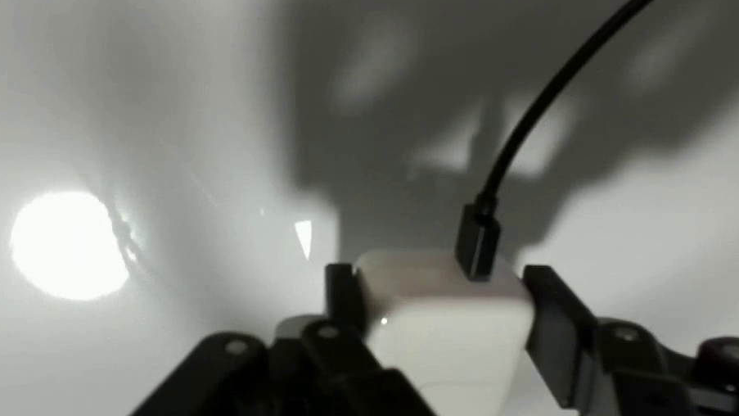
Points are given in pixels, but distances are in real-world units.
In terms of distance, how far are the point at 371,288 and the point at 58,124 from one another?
0.091 m

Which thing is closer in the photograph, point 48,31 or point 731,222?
point 48,31

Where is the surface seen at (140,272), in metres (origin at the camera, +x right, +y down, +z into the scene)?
(-0.067, 0.019, 0.172)

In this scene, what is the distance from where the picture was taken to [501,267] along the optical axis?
16.6 cm

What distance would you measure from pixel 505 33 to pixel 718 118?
2.85 inches

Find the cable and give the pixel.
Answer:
[597,40]

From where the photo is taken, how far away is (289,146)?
165mm

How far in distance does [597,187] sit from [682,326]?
0.069 meters

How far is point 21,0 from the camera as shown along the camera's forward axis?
139 mm

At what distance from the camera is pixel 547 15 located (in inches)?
6.42

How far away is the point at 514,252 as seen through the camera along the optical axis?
0.192 metres

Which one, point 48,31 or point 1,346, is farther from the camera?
point 1,346

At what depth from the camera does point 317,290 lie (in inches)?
7.27

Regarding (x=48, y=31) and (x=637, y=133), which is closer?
(x=48, y=31)

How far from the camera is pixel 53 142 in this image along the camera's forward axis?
0.153 m

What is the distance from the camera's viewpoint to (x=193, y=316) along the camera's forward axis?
7.12 inches

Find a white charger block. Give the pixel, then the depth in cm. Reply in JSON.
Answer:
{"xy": [457, 347], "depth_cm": 15.2}

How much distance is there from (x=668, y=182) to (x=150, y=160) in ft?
0.503

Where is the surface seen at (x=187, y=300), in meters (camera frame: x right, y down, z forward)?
(-0.055, 0.028, 0.178)
